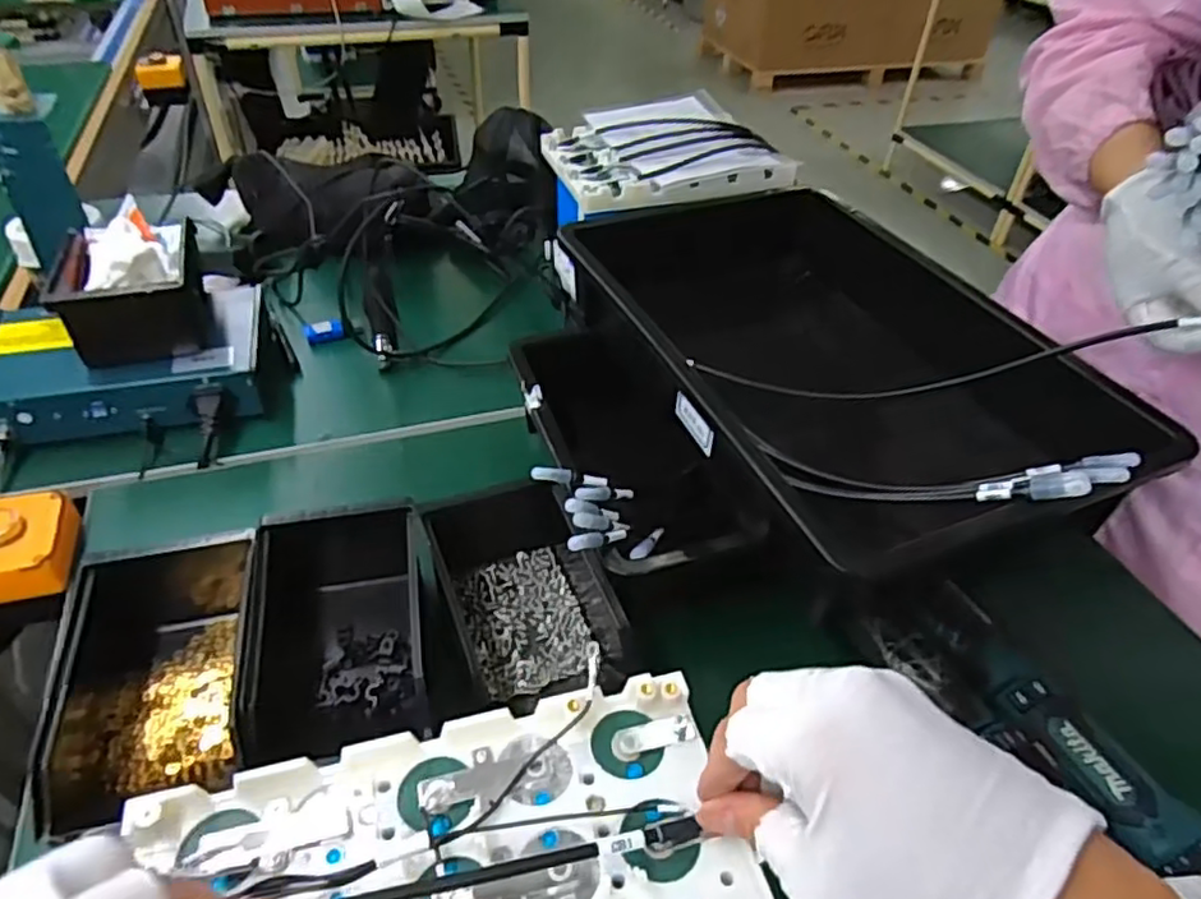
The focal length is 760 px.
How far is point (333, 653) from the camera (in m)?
0.468
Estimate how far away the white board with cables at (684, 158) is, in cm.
84.0
